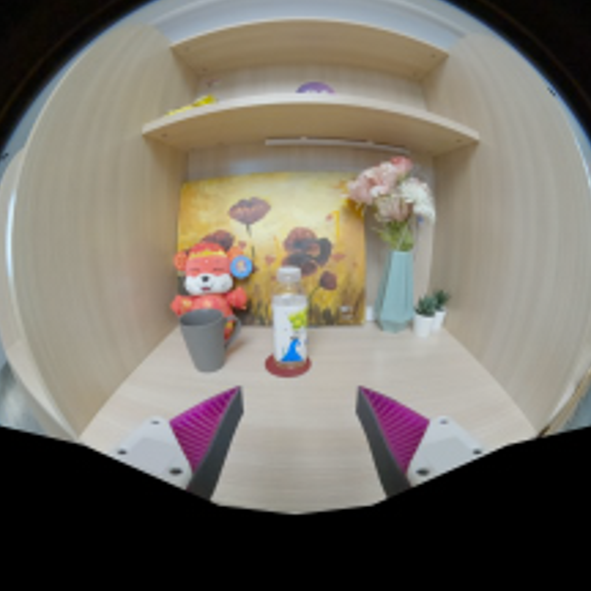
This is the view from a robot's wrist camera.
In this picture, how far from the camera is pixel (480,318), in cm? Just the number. 41.3
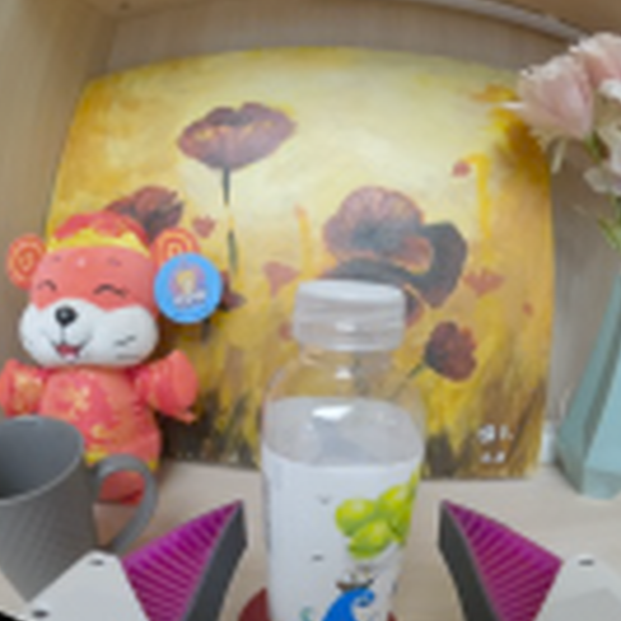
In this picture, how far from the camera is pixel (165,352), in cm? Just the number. 34.0
